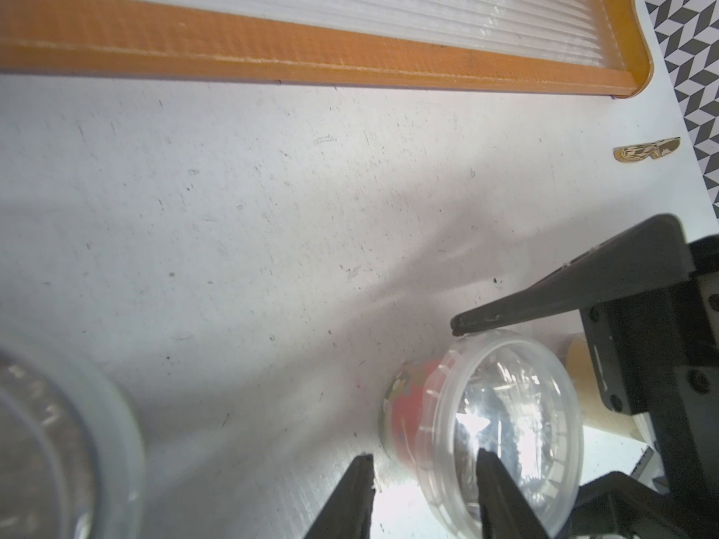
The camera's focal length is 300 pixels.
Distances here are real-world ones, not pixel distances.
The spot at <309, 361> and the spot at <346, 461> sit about 45 millimeters from each other.
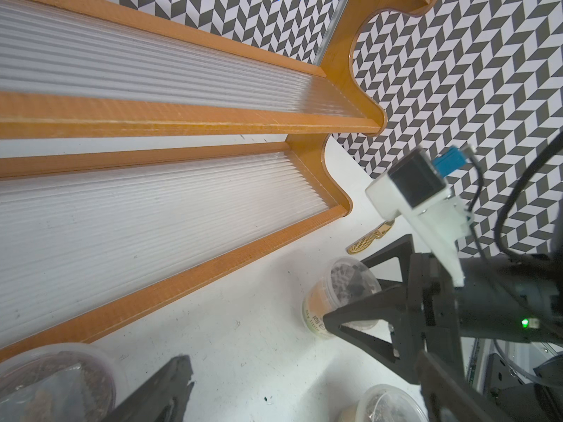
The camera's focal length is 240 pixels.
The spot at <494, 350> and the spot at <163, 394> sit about 539 millimeters from each other.
